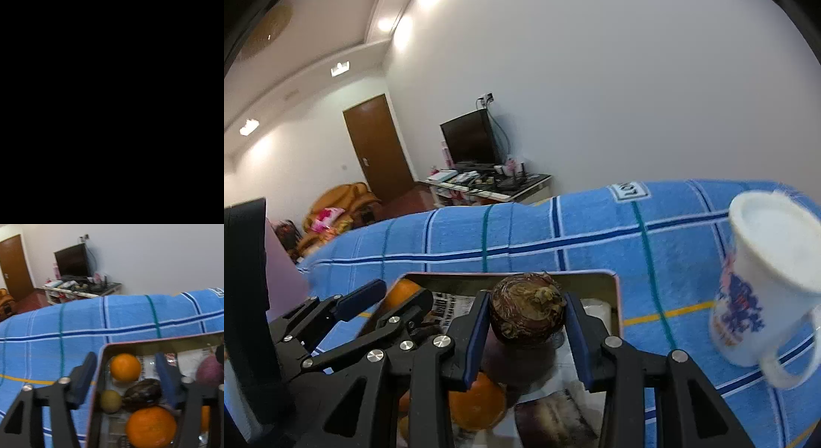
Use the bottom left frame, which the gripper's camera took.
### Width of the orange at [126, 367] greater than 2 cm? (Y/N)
Y.

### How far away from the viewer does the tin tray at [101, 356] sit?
About 14 cm.

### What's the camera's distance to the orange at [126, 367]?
About 14 cm.

